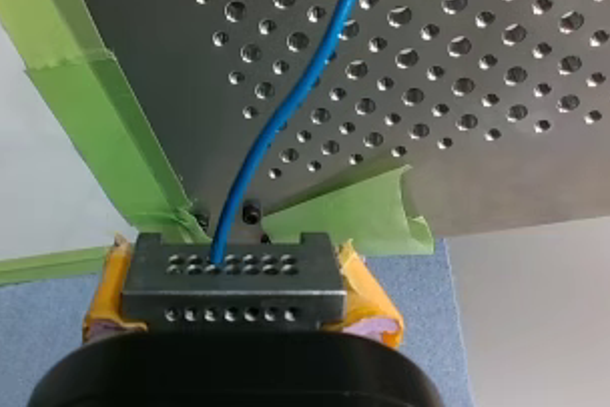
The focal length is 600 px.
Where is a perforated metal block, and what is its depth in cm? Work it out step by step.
Position in the image: (275, 289)
Edges: (127, 281), (342, 281)
Apparent span = 342 - 127 = 215 px
Real span ≈ 3.9 cm
Depth = focal length * real span / apparent span = 600 * 3.9 / 215 = 10.9 cm
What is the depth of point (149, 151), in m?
0.305
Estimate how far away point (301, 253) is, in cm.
11.6
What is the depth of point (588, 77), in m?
0.247
